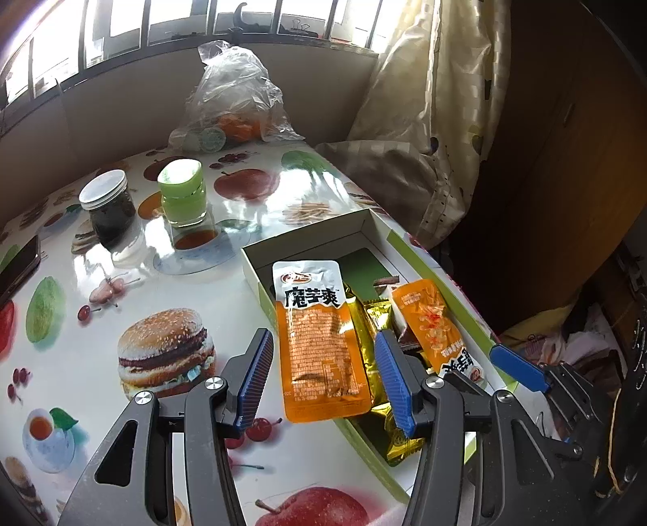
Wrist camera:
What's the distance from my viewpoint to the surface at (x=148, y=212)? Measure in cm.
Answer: 25.8 centimetres
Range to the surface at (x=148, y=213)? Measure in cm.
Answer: 25.8 centimetres
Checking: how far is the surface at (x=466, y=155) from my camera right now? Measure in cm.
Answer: 47.7 centimetres
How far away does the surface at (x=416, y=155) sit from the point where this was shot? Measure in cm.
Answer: 52.9 centimetres
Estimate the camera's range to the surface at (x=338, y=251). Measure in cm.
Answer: 26.1 centimetres
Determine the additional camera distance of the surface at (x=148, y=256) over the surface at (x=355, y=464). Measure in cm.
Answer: 7.8 centimetres
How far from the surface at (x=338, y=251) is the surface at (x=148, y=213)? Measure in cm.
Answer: 24.7 centimetres
